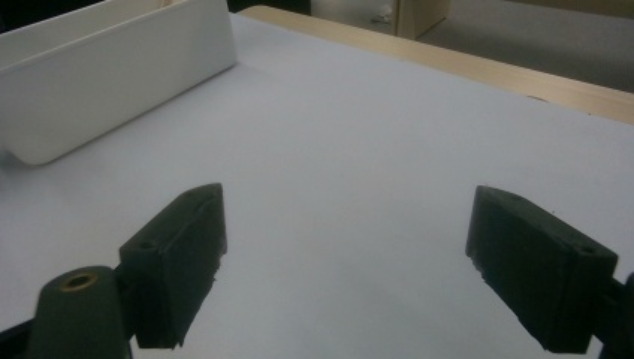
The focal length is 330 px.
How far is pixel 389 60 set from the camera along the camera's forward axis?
40.0 centimetres

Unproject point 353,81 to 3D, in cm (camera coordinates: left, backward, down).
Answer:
(-4.3, -37.4, -11.2)

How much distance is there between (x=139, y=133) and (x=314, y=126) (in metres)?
0.186

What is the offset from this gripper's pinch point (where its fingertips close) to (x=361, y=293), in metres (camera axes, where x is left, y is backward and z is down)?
(-0.019, -0.090, 0.065)

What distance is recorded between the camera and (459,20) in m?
2.033

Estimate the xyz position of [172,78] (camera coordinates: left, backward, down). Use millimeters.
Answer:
(164, -370, -115)

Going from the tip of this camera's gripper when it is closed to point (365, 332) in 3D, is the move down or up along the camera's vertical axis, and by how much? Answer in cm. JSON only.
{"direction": "down", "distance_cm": 8.2}

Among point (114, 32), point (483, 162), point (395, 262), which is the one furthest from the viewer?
point (114, 32)

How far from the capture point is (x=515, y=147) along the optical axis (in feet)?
0.906

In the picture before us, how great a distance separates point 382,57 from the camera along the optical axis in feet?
1.337

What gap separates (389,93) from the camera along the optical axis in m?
0.351

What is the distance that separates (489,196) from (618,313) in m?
0.035

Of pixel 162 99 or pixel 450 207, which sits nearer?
pixel 450 207

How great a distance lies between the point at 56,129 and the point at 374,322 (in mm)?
336

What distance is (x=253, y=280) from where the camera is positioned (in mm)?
217

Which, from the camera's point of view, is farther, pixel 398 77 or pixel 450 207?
pixel 398 77

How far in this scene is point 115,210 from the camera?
273 millimetres

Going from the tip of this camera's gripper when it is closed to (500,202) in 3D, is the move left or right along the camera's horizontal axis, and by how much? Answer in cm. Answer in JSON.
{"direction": "right", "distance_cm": 3.9}

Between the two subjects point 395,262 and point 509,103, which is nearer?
point 395,262

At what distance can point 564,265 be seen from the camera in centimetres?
6.5

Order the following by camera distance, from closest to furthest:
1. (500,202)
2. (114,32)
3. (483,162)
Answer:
(500,202) → (483,162) → (114,32)

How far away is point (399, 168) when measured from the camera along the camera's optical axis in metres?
0.274

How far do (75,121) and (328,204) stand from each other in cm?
26.7

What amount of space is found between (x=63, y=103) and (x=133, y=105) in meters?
0.062

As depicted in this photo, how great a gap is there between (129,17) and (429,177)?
42.0 cm

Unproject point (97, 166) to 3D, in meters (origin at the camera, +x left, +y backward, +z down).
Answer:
(0.212, -0.312, -0.012)

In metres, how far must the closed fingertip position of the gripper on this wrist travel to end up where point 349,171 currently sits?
0.166
